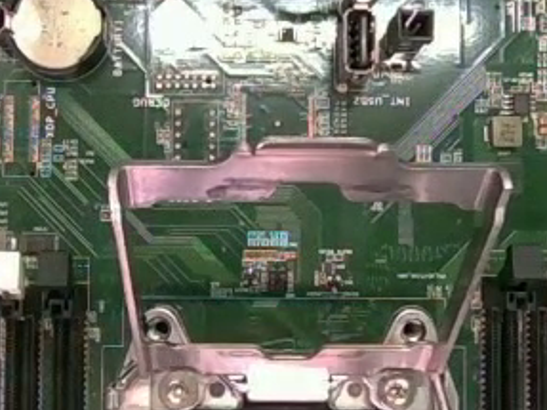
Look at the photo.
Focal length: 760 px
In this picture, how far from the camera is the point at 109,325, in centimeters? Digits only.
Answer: 16.4
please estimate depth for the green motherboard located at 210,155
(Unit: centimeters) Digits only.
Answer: 16.9
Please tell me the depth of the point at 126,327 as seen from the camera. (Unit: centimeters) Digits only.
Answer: 16.4
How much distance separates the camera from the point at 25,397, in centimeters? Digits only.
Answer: 16.0
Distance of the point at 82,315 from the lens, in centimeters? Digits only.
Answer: 16.3
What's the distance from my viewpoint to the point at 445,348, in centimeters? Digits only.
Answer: 16.7
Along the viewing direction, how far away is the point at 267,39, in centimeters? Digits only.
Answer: 17.2
